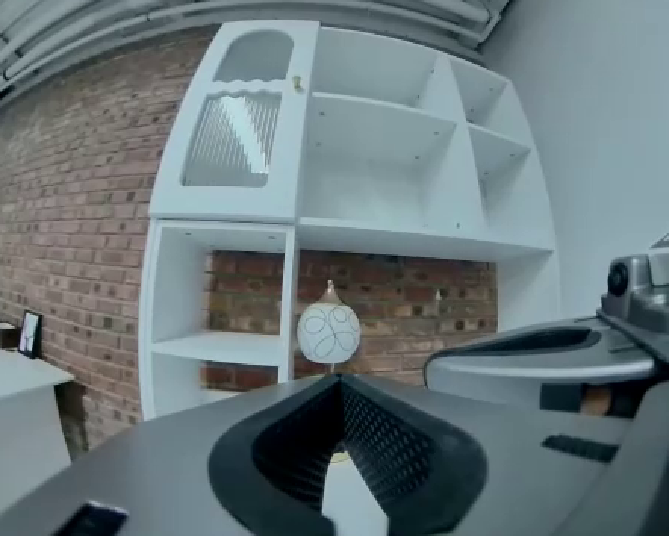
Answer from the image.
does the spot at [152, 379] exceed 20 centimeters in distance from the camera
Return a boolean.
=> true
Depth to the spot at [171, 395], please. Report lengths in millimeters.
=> 409 millimeters
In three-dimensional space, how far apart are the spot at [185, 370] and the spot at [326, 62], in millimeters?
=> 1001 millimeters
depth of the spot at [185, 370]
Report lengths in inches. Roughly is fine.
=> 19 inches
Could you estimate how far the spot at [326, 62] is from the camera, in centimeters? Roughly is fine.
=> 60 centimeters
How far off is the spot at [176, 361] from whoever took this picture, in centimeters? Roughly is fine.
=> 44 centimeters
